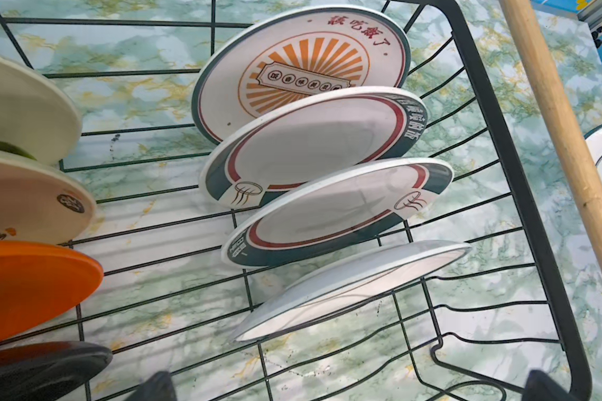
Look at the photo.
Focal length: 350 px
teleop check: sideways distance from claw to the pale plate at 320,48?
17 mm left
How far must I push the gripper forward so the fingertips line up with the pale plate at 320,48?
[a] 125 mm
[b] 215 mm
b
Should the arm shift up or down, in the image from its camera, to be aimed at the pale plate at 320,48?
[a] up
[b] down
a
